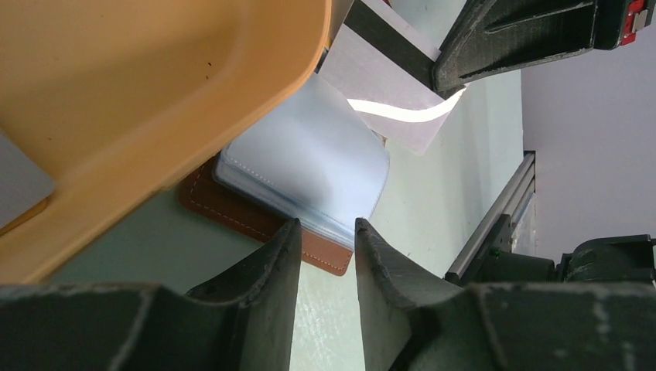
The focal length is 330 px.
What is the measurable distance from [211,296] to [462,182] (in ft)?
0.98

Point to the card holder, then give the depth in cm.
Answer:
(317, 158), 14.8 cm

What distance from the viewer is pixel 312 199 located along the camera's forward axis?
0.15m

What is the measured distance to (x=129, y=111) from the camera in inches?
3.87

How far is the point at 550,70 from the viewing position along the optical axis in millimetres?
519

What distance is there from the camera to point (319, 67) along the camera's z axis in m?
0.16

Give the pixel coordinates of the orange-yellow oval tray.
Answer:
[155,85]

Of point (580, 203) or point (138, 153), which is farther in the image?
point (580, 203)

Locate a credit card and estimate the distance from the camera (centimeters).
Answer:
(363, 77), 16.8 centimeters

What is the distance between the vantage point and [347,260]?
0.17 meters

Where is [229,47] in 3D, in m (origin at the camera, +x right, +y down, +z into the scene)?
(-0.036, -0.050, 0.120)

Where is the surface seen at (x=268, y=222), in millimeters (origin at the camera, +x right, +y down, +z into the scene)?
(-25, 15, 137)

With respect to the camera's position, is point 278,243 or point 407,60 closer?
point 278,243

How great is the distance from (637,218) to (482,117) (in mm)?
386

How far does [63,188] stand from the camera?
0.289ft

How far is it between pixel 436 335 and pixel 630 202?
0.67m

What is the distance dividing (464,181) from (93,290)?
1.102ft

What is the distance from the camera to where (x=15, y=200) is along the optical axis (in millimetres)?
82

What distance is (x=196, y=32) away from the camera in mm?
112

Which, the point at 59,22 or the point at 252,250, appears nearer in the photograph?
the point at 59,22
